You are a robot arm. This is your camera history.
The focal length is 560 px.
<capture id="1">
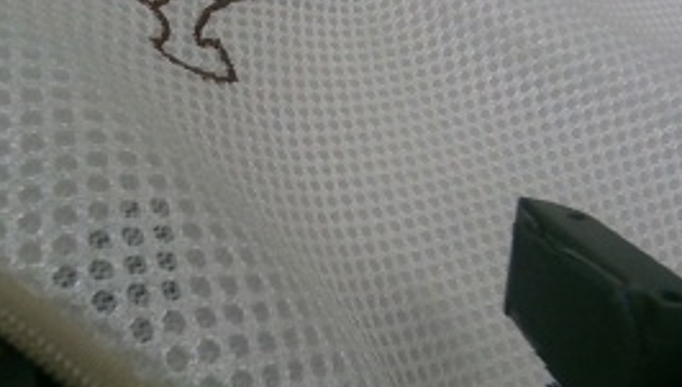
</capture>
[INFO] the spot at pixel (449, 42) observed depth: 7 inches
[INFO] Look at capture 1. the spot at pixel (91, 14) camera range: 5 inches
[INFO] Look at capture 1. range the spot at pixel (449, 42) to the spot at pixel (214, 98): 3 inches
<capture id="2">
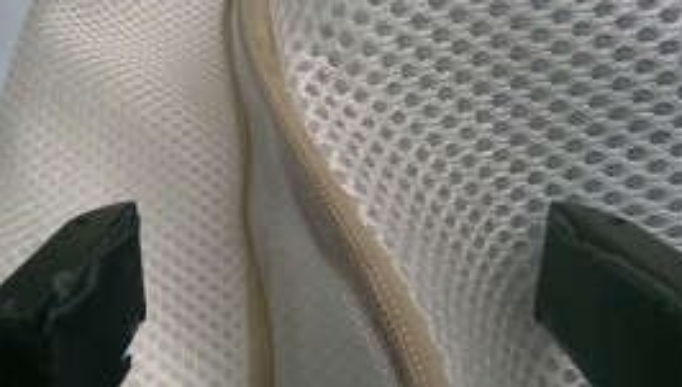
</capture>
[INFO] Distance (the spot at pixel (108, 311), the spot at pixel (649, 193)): 3 inches
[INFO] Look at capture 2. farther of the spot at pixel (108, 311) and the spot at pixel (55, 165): the spot at pixel (55, 165)
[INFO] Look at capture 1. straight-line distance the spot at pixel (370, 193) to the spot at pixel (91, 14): 3 inches
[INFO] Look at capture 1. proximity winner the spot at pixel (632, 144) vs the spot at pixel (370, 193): the spot at pixel (370, 193)
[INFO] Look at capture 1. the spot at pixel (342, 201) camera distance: 6 inches
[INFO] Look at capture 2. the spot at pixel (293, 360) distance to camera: 5 inches
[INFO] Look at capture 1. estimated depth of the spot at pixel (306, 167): 5 inches
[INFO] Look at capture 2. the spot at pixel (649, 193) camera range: 3 inches
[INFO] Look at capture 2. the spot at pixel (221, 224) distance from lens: 6 inches
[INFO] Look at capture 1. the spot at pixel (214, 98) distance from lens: 5 inches
